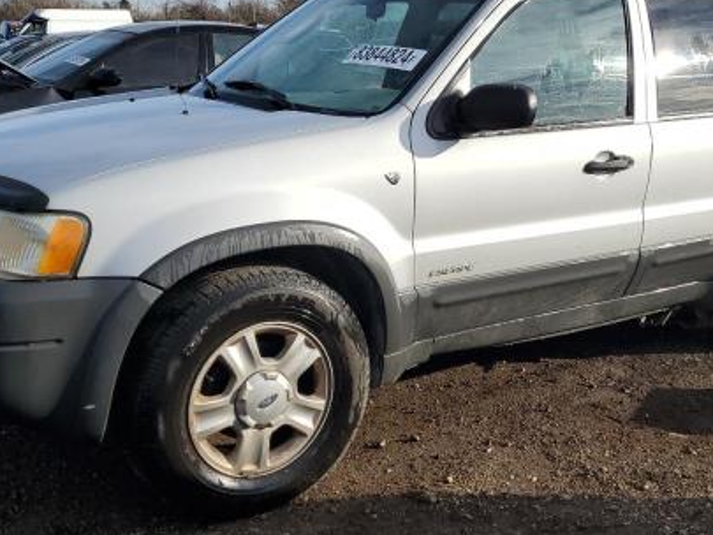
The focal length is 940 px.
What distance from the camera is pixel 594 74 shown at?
3.90 meters

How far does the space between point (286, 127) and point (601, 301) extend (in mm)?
1690

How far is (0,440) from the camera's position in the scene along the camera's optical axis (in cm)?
376

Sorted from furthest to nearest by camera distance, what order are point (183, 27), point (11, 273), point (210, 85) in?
1. point (183, 27)
2. point (210, 85)
3. point (11, 273)

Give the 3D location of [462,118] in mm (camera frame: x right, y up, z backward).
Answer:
(386, 544, -3396)

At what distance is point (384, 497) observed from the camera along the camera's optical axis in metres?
3.42

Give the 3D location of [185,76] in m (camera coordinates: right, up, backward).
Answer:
(-1.48, 1.66, -8.10)

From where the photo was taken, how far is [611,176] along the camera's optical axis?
387 centimetres

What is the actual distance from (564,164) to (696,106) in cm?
93

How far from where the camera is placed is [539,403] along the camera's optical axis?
14.0ft

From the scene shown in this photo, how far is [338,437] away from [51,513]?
3.35 feet

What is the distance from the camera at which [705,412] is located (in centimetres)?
424

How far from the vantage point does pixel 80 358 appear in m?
2.83

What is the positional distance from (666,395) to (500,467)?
1.19 meters

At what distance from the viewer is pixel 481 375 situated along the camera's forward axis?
4572 mm

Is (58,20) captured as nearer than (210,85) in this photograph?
No

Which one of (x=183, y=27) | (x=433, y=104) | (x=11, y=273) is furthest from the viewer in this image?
(x=183, y=27)

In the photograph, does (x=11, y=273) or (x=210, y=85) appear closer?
(x=11, y=273)

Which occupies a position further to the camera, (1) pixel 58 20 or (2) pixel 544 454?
(1) pixel 58 20

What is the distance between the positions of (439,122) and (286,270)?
80 cm

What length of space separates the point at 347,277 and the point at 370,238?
0.19m

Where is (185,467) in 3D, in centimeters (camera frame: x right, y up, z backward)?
(-55, -64, -303)

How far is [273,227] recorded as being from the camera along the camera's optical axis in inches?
121
